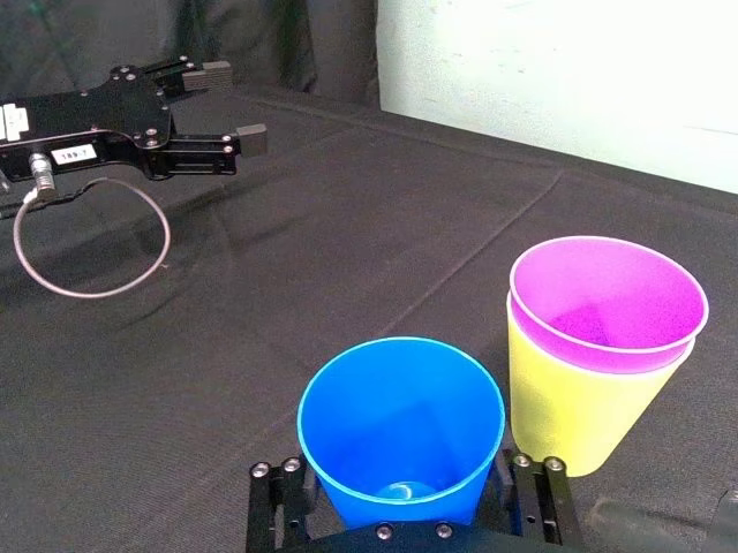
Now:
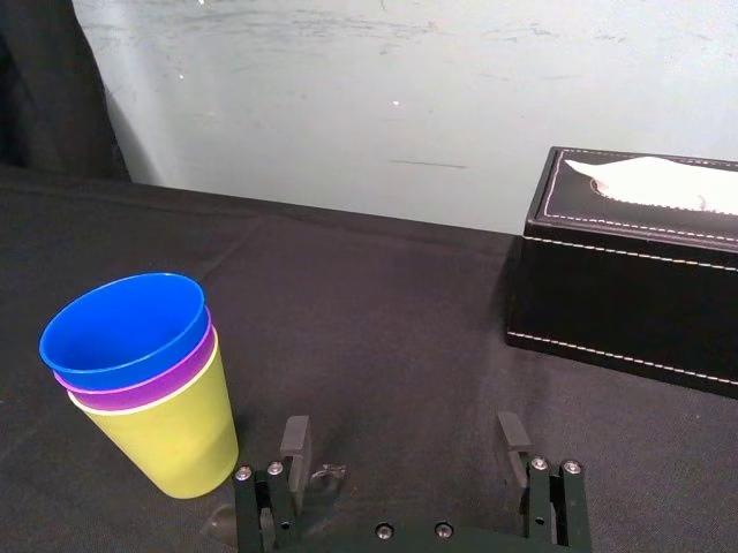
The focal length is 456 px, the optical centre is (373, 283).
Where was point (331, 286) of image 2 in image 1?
hidden
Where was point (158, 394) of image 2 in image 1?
[657, 368]
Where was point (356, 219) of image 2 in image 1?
[687, 188]
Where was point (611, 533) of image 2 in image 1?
out of view
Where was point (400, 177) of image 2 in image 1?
[692, 146]
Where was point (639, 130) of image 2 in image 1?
out of view
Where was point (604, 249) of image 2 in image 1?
out of view
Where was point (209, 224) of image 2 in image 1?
[500, 168]
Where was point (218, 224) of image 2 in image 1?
[511, 170]
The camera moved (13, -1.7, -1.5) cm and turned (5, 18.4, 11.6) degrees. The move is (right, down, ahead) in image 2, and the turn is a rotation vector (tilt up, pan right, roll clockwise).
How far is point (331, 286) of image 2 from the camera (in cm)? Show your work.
Same point in image 1: hidden, so can't triangulate
Estimated depth: about 37.6 cm
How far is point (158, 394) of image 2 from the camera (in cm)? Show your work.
Same point in image 1: (657, 368)
Lens distortion: small
Corrected for the turn = (657, 368) rotated by (-5, -18.4, -11.6) degrees = (499, 357)
Parallax in x = 499 - 158 = 341 px
Pixels from centre = 499 - 373 = 126 px
Depth = (focal length * move right - pixels from centre * move ahead) / parallax = (456 * 13 - 126 * (-1.5)) / 341 = (5928 - (-189)) / 341 = 6117 / 341 = 17.9 cm
